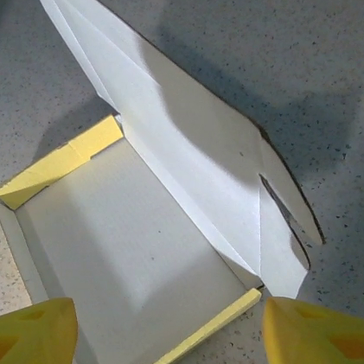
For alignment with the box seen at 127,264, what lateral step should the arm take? 31 mm to the left
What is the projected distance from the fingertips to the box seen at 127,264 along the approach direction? 146 mm
